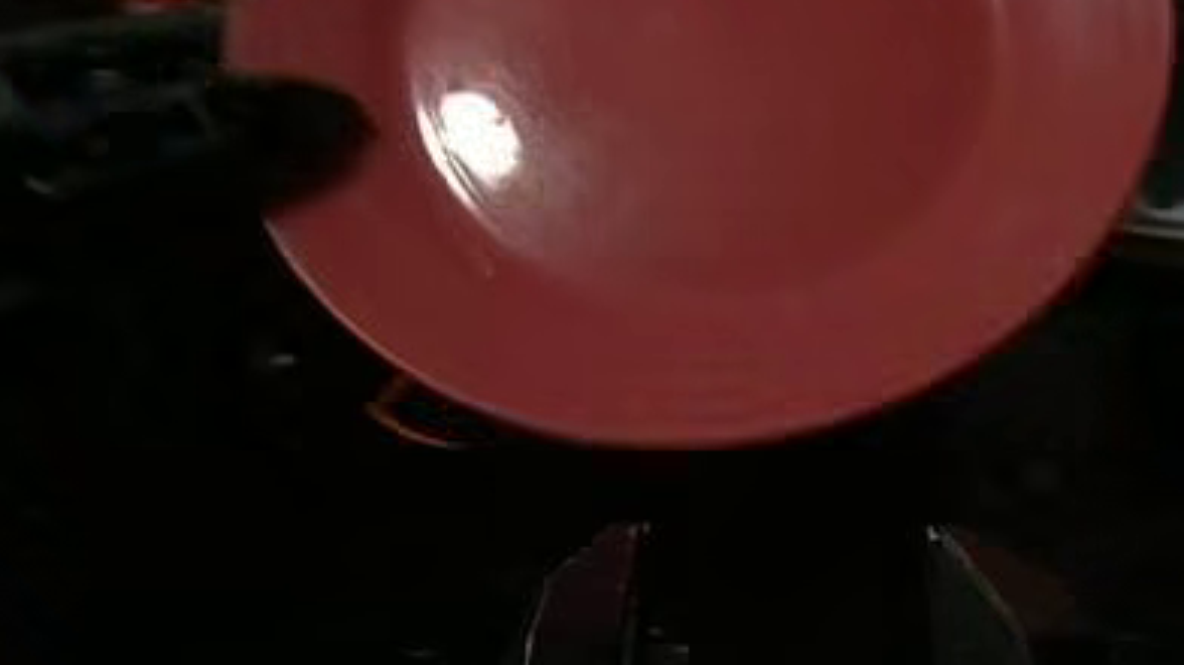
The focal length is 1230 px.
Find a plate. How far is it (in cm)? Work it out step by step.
Location: (738, 1)
Edge pixels: (231, 61), (1167, 61)
Span in pixels = 1167 − 231 = 936 px
Actual span ≈ 21.0 cm
Distance = focal length × actual span / span in pixels = 1230 × 21.0 / 936 = 27.6 cm
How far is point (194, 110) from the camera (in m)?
0.255
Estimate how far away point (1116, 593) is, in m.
0.255
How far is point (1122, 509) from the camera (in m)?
0.283
